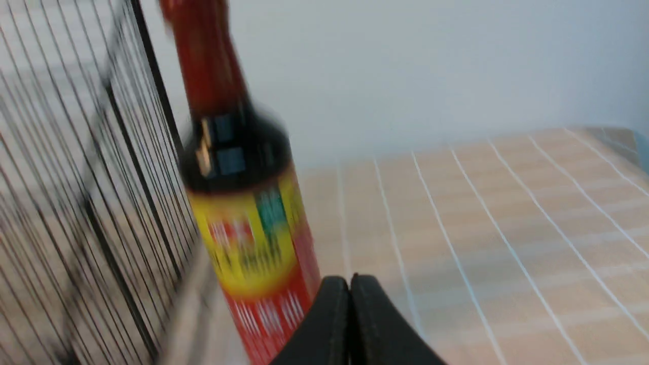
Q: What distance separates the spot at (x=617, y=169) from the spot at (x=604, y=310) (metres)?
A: 0.232 m
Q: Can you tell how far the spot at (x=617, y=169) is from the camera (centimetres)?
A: 51.8 cm
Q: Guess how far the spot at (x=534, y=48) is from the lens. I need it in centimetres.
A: 55.0 cm
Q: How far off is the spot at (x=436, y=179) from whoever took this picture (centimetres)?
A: 60.4 cm
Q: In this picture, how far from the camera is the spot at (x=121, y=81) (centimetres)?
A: 56.0 cm
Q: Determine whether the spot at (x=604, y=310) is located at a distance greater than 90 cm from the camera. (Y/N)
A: N
